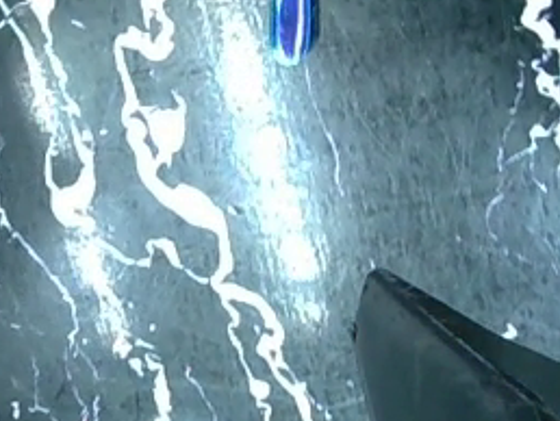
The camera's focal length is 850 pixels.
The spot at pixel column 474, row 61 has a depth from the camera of 23.2 centimeters.
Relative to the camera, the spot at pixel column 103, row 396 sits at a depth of 32.8 centimeters.
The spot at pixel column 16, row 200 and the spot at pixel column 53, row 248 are 2.2 centimeters apart.
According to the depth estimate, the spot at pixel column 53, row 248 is 30.4 centimeters from the camera.
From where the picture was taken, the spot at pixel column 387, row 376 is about 13.5 centimeters away.
